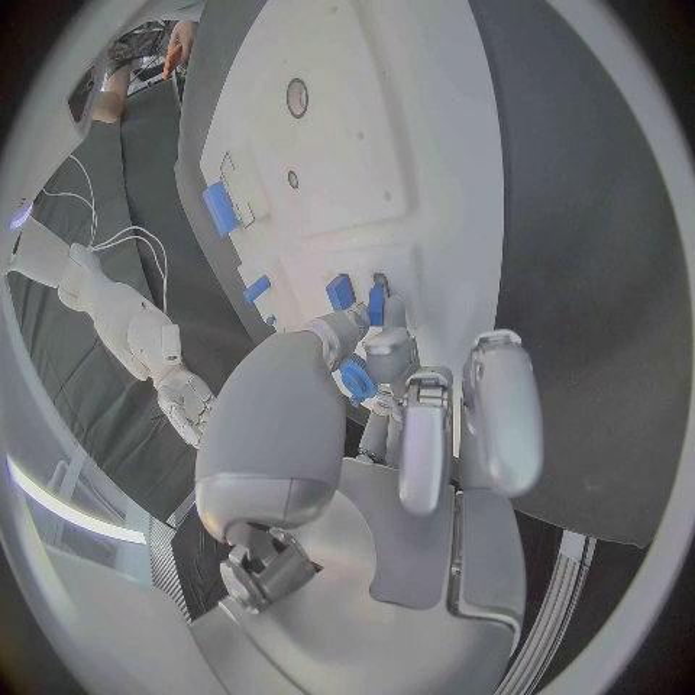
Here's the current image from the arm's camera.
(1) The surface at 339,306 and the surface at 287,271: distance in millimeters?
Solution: Looks like 113 millimeters.
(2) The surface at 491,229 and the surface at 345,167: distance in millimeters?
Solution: roughly 86 millimeters
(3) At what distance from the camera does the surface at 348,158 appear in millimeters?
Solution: I'd estimate 94 millimeters.
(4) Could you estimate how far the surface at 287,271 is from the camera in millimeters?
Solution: I'd estimate 229 millimeters.
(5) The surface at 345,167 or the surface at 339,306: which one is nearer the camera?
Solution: That would be the surface at 345,167.
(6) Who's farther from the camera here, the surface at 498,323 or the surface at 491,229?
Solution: The surface at 498,323 sits farther back.
